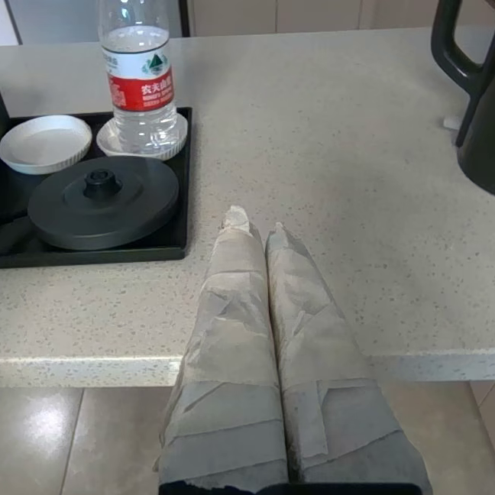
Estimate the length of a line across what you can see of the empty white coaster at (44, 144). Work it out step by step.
True size ≈ 9.5 cm
Endpoints: (1, 159), (91, 129)
Size in the image = sqrt((91 - 1)^2 + (159 - 129)^2) = 95 px
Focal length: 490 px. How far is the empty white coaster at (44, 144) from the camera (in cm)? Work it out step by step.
Distance = focal length * true size / size in the image = 490 * 9.5 / 95 = 49.0 cm
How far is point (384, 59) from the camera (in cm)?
64.0
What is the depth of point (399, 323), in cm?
35.6
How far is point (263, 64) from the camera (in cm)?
63.9
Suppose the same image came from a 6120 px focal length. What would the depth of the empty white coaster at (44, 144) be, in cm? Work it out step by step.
Distance = focal length * true size / size in the image = 6120 * 9.5 / 95 = 612.0 cm
